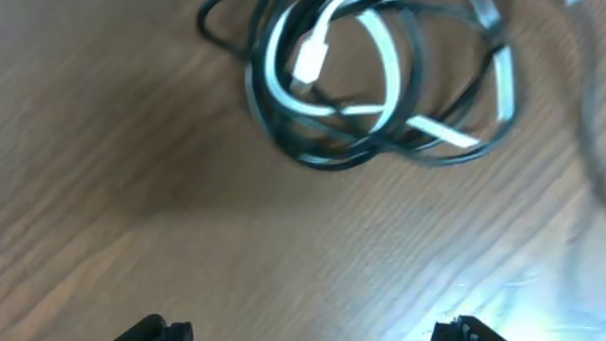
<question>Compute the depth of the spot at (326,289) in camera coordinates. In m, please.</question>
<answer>0.259 metres</answer>
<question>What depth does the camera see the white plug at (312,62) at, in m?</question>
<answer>0.269 metres</answer>
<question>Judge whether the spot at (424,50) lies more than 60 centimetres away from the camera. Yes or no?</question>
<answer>No</answer>
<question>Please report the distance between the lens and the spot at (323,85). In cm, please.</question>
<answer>27.2 centimetres</answer>
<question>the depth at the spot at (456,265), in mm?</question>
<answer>253 millimetres</answer>
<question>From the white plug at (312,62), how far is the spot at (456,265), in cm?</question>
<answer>14.1 centimetres</answer>
